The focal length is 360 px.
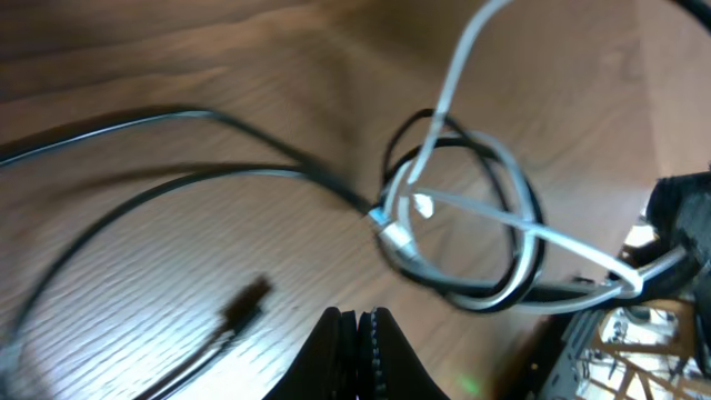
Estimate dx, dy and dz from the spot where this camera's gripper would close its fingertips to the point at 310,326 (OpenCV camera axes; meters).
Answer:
(-0.030, 0.047, 0.136)

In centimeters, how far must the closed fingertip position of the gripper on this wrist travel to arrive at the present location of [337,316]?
1.1

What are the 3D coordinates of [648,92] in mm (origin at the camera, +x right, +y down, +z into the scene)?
(492, -183, 606)

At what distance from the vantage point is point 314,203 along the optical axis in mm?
229

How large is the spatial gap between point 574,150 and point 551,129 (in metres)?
0.07

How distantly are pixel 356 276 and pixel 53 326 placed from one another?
0.16 m

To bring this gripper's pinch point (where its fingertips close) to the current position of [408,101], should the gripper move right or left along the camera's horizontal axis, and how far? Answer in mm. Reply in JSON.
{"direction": "right", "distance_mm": 39}

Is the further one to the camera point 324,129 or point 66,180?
point 324,129

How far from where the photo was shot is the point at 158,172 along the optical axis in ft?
0.57

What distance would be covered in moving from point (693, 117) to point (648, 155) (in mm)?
81

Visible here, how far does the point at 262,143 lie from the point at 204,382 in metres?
0.14

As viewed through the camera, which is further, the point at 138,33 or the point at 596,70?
the point at 596,70

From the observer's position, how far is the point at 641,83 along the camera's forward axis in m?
0.59

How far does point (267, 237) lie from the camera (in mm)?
211

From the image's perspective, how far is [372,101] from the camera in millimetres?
253

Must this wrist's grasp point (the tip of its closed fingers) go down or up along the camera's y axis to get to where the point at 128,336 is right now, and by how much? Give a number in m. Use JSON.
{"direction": "down", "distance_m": 0.031}

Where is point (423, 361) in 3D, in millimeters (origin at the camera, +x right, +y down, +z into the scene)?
(54, 134, 299)

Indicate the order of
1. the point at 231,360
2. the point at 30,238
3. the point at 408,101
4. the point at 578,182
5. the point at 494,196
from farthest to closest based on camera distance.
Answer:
the point at 578,182 → the point at 494,196 → the point at 408,101 → the point at 231,360 → the point at 30,238

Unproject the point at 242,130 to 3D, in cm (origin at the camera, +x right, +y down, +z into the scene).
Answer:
(-6.4, -3.9, 19.9)

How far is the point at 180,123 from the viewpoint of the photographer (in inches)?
7.10

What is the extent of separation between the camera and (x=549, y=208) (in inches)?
16.31

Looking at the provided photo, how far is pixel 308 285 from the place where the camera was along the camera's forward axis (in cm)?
22.9

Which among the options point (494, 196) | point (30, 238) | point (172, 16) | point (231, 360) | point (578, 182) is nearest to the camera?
point (30, 238)

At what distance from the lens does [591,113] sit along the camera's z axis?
47.3 cm

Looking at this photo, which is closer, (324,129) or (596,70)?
(324,129)

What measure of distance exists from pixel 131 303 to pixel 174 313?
0.82 inches

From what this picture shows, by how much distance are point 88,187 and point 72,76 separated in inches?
1.89
